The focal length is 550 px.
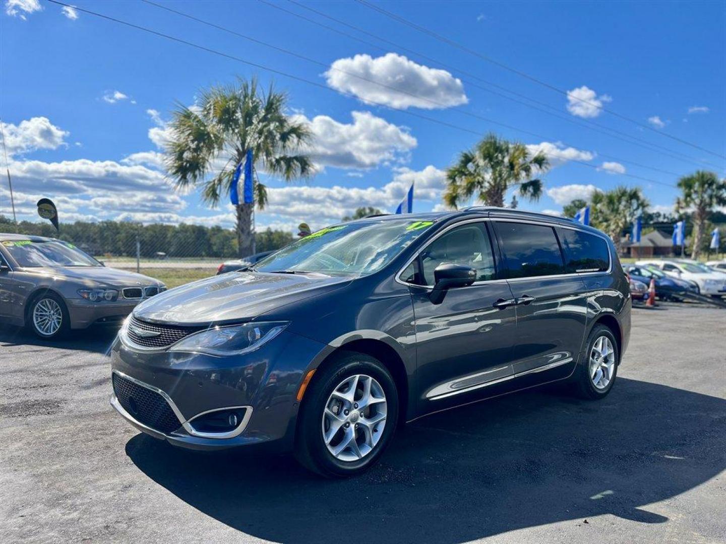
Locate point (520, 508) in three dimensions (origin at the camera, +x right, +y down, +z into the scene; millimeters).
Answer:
(883, 1329, 3072)

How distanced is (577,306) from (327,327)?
9.20ft

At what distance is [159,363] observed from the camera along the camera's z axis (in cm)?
320

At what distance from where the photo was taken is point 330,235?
4855mm

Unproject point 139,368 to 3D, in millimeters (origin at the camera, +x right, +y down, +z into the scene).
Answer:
(-1347, 586, 3311)

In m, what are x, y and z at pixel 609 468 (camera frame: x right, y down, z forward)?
(1.67, 1.33, 3.72)

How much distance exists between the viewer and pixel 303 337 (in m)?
3.17

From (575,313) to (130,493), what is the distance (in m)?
3.86

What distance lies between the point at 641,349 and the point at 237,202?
40.6ft

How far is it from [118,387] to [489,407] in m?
3.20

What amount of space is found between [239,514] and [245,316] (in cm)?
107

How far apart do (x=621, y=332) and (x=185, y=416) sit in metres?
4.54

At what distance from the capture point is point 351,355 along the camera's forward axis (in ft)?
11.1

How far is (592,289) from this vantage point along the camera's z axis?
5262mm

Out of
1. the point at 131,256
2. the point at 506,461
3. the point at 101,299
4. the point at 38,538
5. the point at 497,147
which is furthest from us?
the point at 497,147

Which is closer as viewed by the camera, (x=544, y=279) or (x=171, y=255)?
(x=544, y=279)

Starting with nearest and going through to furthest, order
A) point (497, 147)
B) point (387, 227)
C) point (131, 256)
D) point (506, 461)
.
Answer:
point (506, 461)
point (387, 227)
point (131, 256)
point (497, 147)

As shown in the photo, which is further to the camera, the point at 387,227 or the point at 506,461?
the point at 387,227

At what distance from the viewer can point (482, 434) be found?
14.2 feet

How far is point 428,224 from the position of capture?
4.22 m

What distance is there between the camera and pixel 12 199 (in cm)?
1200

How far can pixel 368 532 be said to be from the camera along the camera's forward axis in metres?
2.78

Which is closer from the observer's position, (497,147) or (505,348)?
(505,348)
